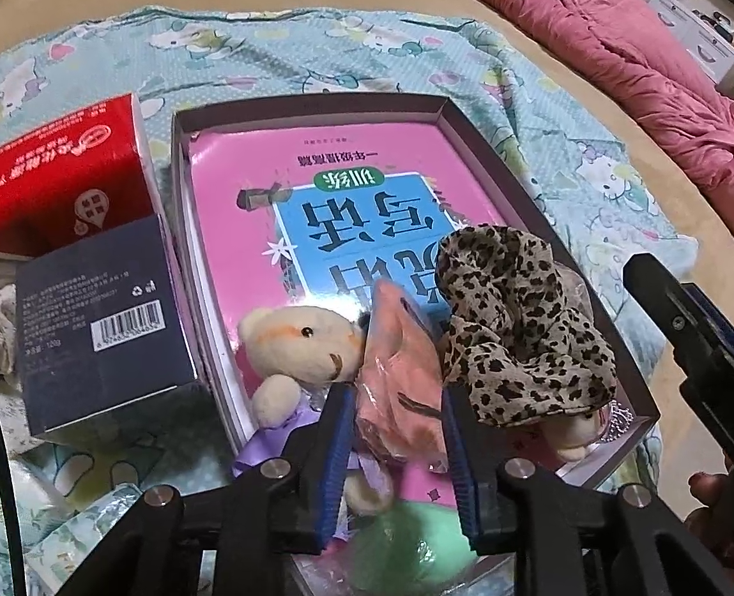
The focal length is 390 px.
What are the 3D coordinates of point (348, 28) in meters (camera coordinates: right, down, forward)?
(-0.030, -0.332, 0.401)

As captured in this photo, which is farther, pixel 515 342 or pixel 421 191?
pixel 421 191

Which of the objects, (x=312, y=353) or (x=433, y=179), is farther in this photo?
(x=433, y=179)

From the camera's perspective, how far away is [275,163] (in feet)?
0.82

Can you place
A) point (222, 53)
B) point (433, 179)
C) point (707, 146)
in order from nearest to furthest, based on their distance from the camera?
point (433, 179) → point (222, 53) → point (707, 146)

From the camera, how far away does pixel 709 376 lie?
83mm

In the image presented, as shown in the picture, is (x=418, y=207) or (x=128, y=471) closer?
(x=128, y=471)

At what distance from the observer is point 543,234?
0.25m

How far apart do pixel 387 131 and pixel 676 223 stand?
0.37 metres

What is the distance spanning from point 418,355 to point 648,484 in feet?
0.67

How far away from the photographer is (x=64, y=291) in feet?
0.39

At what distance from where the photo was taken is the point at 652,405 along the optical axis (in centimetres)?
19.3

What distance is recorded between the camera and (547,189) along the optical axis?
32.3 centimetres

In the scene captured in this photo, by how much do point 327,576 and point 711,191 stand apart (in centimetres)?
72.8

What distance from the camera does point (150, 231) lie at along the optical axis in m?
0.14

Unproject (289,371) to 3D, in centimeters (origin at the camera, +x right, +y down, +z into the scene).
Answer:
(-3.1, 2.9, 15.3)

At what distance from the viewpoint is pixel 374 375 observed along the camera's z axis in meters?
0.14

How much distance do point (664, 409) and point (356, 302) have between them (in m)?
0.26

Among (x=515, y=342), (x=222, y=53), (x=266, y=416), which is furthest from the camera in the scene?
(x=222, y=53)

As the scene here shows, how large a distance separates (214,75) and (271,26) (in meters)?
0.13

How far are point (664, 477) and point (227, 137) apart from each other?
41.0 cm

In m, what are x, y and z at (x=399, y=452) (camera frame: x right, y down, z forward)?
(0.011, 0.055, 0.131)

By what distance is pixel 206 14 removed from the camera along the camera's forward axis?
0.35 m
